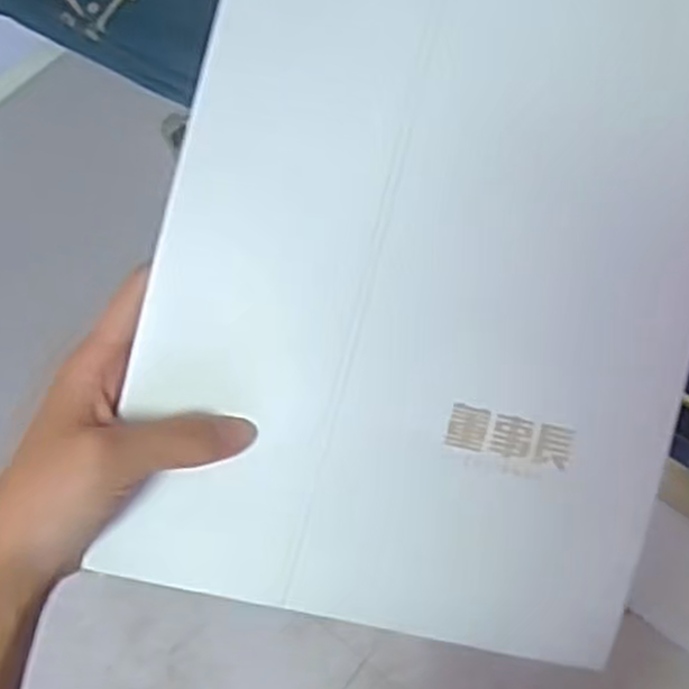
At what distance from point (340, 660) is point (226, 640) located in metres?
0.178

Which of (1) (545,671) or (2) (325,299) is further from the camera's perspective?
(1) (545,671)

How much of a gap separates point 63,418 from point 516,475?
0.175m

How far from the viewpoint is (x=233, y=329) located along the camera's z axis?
34.2 centimetres

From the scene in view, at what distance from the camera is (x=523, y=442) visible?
350 millimetres

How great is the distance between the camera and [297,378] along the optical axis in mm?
349

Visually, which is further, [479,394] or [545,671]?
[545,671]

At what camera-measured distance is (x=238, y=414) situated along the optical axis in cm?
34.8

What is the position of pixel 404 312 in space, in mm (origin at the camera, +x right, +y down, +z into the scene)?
(25, -13, 348)

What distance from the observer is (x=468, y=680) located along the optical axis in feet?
4.255

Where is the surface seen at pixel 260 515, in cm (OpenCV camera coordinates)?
(-3.2, 6.9, 35.4)

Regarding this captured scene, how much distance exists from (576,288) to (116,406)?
0.620 feet

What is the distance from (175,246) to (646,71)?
208mm

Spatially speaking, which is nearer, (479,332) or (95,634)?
(479,332)

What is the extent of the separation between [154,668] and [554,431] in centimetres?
113.8

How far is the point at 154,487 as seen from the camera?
351mm

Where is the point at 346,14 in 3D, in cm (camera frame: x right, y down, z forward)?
(0.2, -12.3, 33.0)

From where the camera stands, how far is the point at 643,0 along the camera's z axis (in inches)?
14.10

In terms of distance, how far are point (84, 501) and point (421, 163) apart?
176 mm

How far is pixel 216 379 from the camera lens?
0.345 m

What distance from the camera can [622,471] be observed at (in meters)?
0.356
